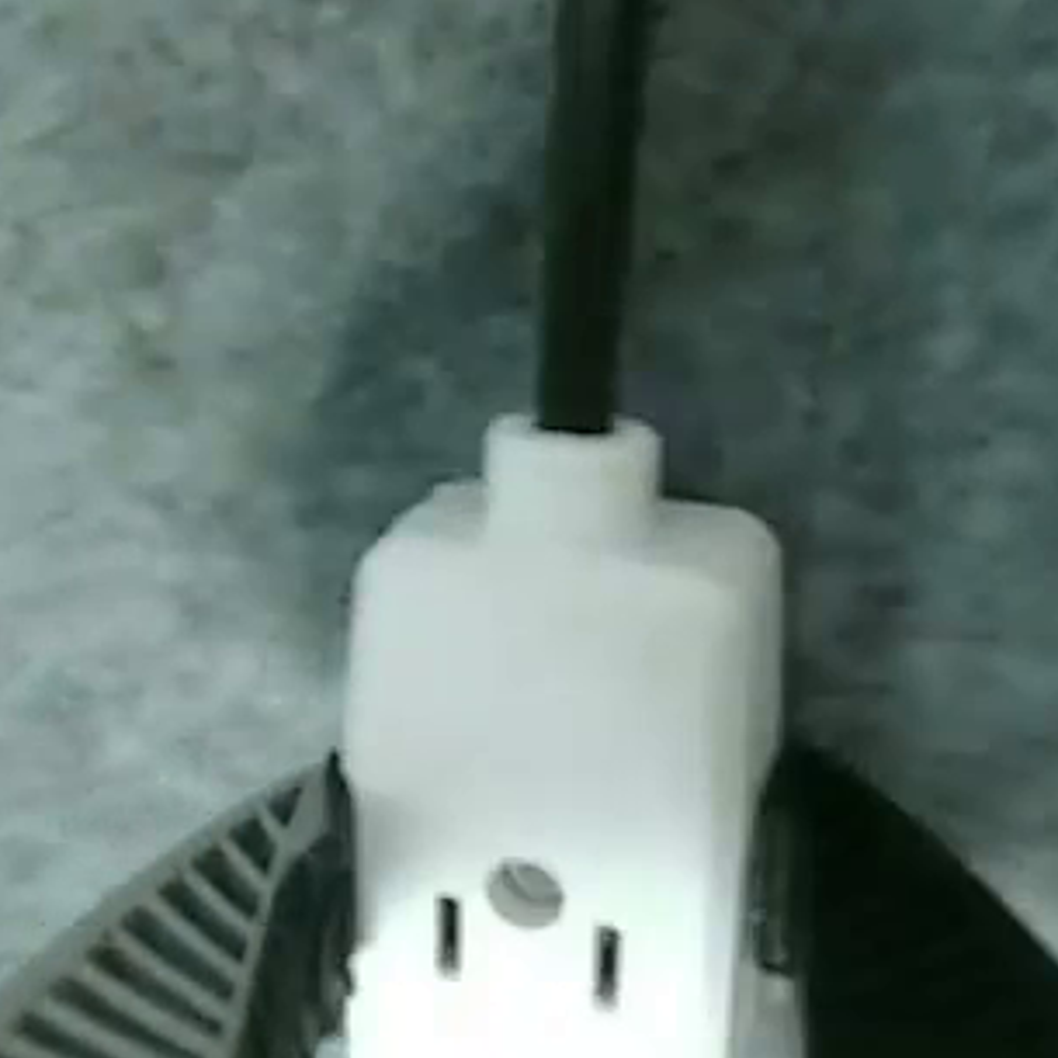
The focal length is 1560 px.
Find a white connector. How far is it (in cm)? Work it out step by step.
Location: (563, 712)
Edge pixels: (347, 781), (751, 812)
Size in pixels = sqrt((751 - 347)^2 + (812 - 781)^2) = 405 px
Real size ≈ 3.1 cm
Distance = focal length * real size / size in pixels = 1560 * 3.1 / 405 = 11.9 cm
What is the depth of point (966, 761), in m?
0.131
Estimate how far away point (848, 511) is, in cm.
12.8
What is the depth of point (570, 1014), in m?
0.120
